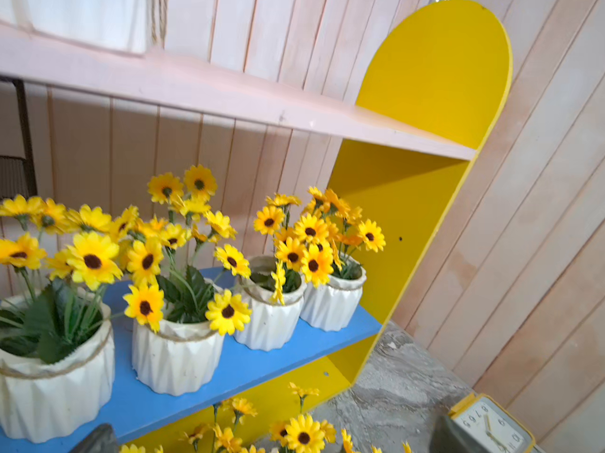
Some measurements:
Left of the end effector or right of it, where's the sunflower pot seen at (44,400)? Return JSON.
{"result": "left"}
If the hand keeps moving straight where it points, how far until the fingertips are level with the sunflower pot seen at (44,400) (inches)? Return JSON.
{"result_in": 4}
